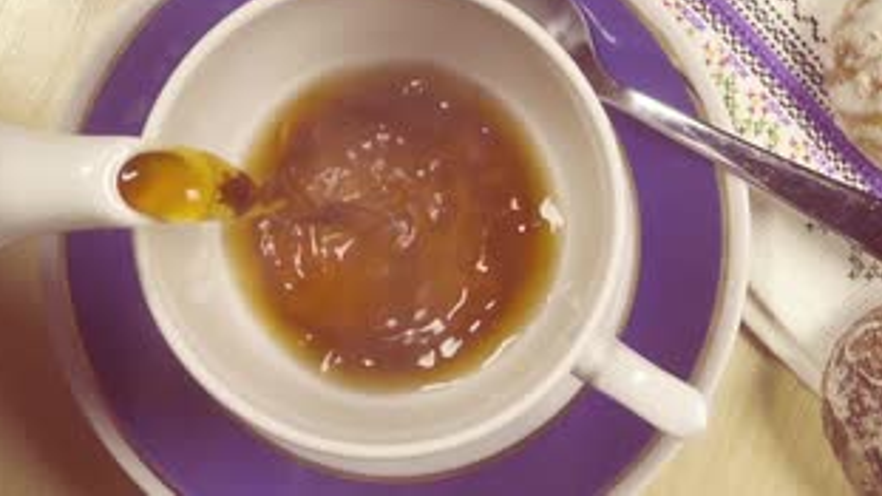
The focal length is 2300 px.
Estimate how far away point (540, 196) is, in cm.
44.6
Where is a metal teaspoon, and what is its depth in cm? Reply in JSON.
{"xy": [747, 160], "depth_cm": 46.5}
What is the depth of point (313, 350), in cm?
44.5
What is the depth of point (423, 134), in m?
0.454
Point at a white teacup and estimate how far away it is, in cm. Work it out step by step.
Pixel: (562, 310)
Opposite edges: (239, 9), (676, 435)
Size in the image = sqrt((676 - 239)^2 + (435 - 9)^2) = 610 px
Actual size: about 11.4 cm
Depth = focal length * actual size / size in the image = 2300 * 11.4 / 610 = 43.0 cm
